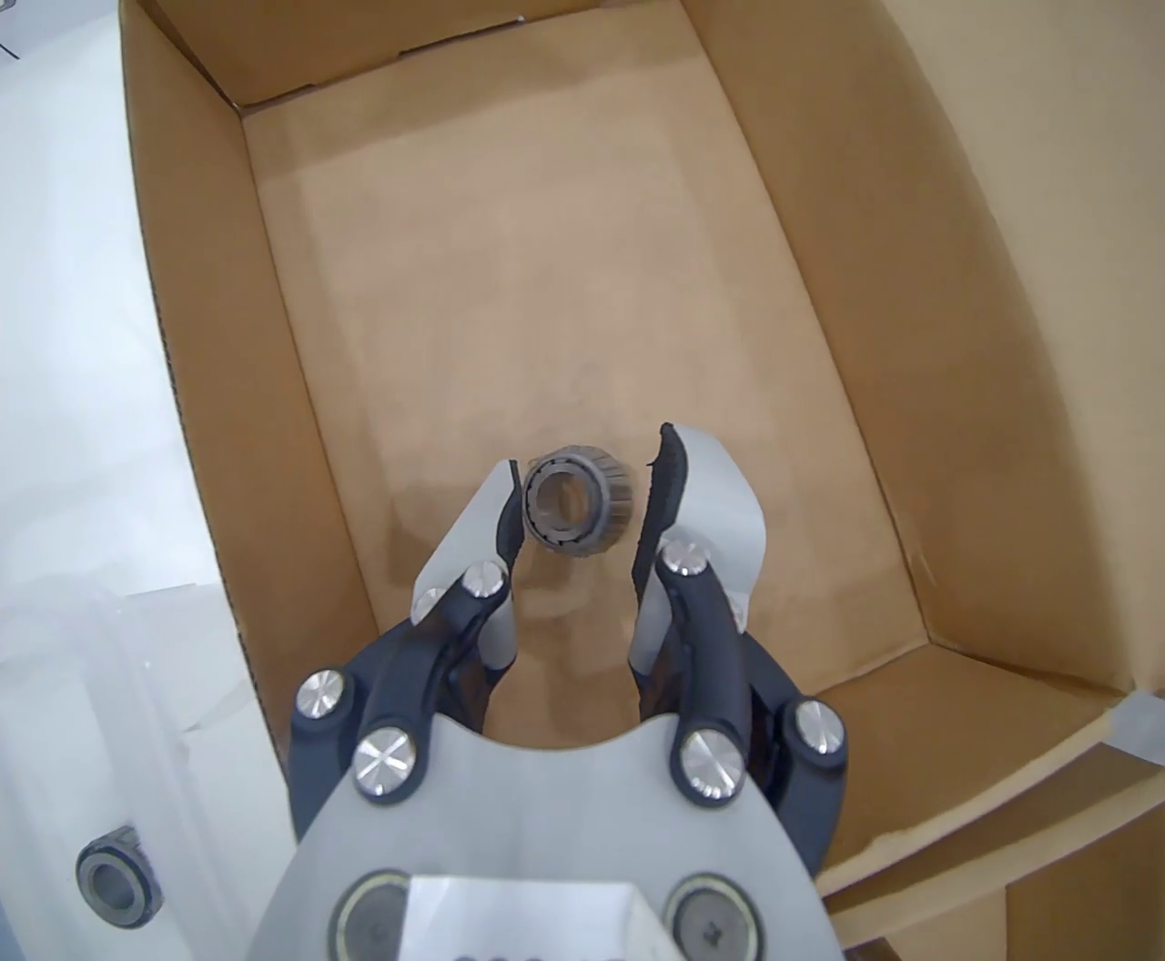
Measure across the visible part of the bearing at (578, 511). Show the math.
Real span: about 3.2 cm
Opposite edges: (578, 446), (578, 557)
Span in the image = 557 - 446 = 111 px
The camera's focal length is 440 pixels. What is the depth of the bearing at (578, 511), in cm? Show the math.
Distance = focal length * real span / span in the image = 440 * 3.2 / 111 = 12.7 cm
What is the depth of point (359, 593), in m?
0.153
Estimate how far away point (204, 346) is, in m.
0.117
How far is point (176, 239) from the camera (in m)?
0.117
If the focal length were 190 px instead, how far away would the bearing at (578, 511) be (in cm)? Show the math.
Distance = focal length * real span / span in the image = 190 * 3.2 / 111 = 5.5 cm
